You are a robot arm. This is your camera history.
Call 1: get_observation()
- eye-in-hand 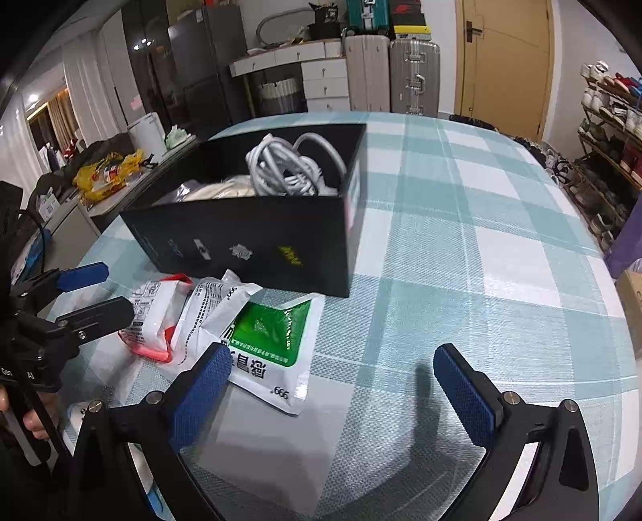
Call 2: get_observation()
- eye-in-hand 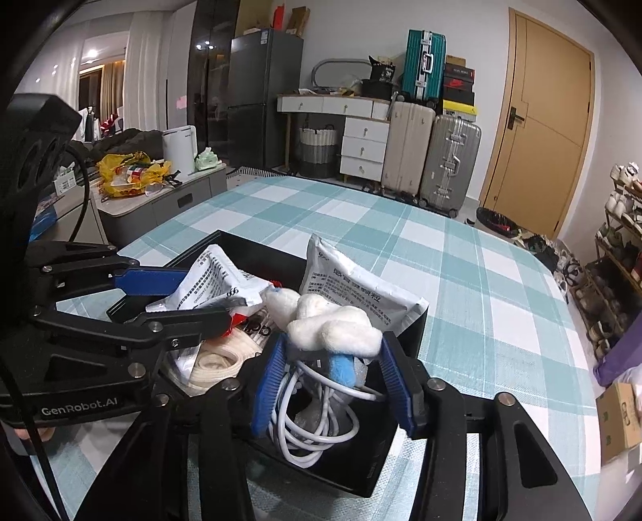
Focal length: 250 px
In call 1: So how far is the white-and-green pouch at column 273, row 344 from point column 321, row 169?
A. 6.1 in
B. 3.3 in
A.
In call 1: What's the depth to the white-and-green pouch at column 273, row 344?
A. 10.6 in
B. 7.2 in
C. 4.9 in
C.
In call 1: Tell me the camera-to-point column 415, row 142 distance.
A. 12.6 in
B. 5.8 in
A.
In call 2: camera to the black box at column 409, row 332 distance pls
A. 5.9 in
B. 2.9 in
A.
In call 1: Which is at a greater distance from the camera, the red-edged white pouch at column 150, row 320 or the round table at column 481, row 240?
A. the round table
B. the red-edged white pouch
A.
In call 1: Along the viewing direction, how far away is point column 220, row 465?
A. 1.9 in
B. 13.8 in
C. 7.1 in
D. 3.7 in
D.
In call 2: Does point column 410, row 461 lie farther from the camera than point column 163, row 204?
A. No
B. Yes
A.
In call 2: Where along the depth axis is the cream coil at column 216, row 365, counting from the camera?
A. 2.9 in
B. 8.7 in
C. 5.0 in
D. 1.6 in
C.
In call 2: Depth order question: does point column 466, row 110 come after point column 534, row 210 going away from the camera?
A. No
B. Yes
A.
